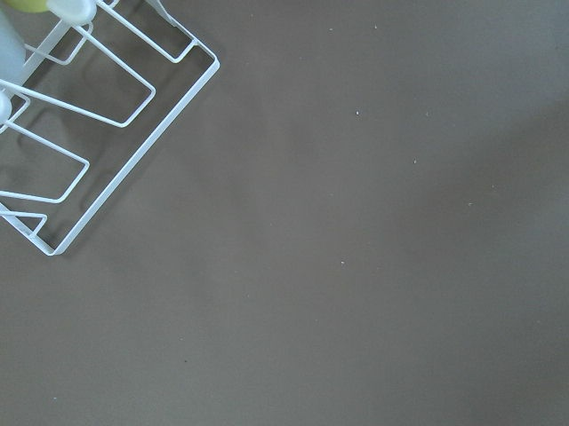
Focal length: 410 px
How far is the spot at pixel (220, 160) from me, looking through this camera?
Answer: 366 millimetres
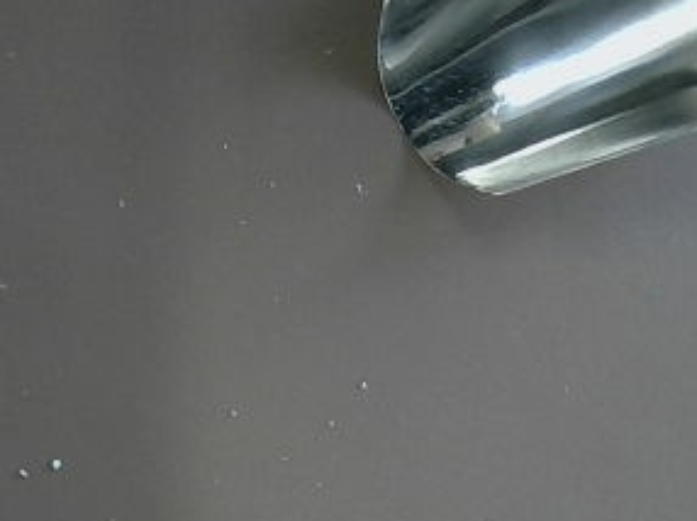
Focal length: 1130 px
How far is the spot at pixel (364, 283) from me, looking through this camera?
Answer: 362 millimetres
